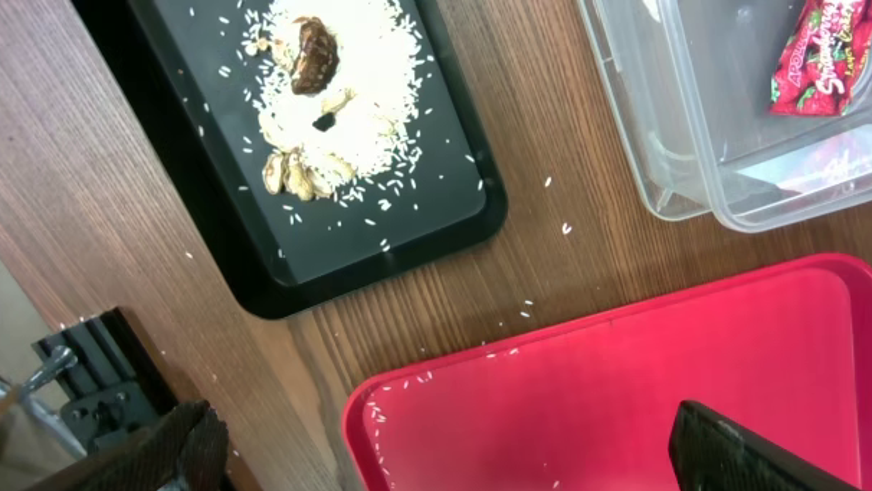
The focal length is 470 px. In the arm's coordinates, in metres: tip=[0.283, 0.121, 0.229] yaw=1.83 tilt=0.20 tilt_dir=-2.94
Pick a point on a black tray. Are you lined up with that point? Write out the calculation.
Black tray: at (292, 265)
Going straight down, the gripper lands at: (443, 221)
Error right in the picture: about -0.108 m
Error up in the picture: about -0.033 m
Picture right, in the arm's axes = (cos(yaw), sin(yaw)) = (cos(1.83), sin(1.83)) = (-0.256, 0.967)
Picture up, in the arm's axes = (-sin(yaw), cos(yaw)) = (-0.967, -0.256)
Move = error right * picture right + error up * picture up = -0.108 * (-0.256, 0.967) + (-0.033) * (-0.967, -0.256) = (0.060, -0.096) m
Target = tip + move = (0.283, 0.121) + (0.060, -0.096) = (0.343, 0.025) m
Distance to move = sqrt(0.060^2 + (-0.096)^2) = 0.113 m
Lined up (within 0.02 m)? 0.113 >= 0.02, so no
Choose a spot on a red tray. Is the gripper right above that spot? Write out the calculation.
Red tray: at (515, 429)
Going straight down, the gripper lands at: (443, 221)
Error right in the picture: about 0.058 m
Error up in the picture: about -0.170 m
Picture right, in the arm's axes = (cos(yaw), sin(yaw)) = (cos(1.83), sin(1.83)) = (-0.256, 0.967)
Picture up, in the arm's axes = (-sin(yaw), cos(yaw)) = (-0.967, -0.256)
Move = error right * picture right + error up * picture up = 0.058 * (-0.256, 0.967) + (-0.170) * (-0.967, -0.256) = (0.150, 0.100) m
Target = tip + move = (0.283, 0.121) + (0.150, 0.100) = (0.433, 0.221) m
Distance to move = sqrt(0.150^2 + 0.100^2) = 0.180 m
Lined up (within 0.02 m)? 0.180 >= 0.02, so no
